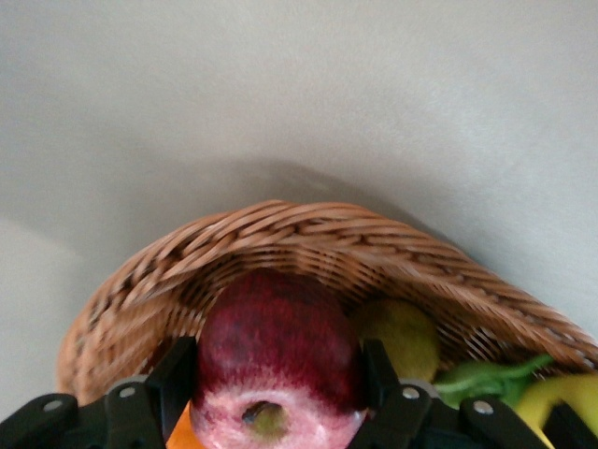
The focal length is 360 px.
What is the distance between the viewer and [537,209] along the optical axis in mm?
225

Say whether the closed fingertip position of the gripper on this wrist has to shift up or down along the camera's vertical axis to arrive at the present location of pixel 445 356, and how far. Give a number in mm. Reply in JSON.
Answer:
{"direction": "down", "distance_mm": 28}

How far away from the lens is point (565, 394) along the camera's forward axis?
0.19m

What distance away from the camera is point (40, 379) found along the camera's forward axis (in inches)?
10.32

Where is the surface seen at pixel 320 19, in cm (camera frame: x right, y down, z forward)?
(1.0, -10.5, 18.1)

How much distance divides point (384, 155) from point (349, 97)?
1.50 inches

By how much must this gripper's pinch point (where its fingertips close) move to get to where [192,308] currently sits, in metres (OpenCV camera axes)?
(-0.058, -0.012, 0.062)

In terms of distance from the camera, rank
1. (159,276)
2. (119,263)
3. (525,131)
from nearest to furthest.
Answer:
(159,276) → (525,131) → (119,263)

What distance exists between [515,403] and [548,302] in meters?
0.08

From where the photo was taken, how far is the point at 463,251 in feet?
0.77

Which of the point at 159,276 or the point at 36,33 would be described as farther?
the point at 36,33

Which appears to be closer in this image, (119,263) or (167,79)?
(167,79)

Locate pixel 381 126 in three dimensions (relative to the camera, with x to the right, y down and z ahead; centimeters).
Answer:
(4.5, -5.7, 20.2)

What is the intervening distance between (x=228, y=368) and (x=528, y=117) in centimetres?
20.5

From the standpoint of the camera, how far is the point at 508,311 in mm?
175

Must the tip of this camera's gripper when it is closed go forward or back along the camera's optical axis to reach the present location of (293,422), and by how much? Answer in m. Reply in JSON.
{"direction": "back", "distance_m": 0.040}

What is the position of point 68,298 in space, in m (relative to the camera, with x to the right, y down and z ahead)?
(-0.154, 0.046, 0.237)

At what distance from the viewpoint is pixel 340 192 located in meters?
0.22

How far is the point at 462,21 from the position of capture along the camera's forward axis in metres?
0.18

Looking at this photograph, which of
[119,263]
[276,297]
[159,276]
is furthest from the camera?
[119,263]

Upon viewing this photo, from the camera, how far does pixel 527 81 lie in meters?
0.20

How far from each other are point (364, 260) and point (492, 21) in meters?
0.14

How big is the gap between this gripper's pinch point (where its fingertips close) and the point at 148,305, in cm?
7.9

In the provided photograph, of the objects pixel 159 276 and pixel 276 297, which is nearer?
pixel 276 297

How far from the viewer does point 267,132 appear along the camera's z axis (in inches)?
7.91

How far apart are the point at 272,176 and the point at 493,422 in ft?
0.52

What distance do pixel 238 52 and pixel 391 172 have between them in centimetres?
10.6
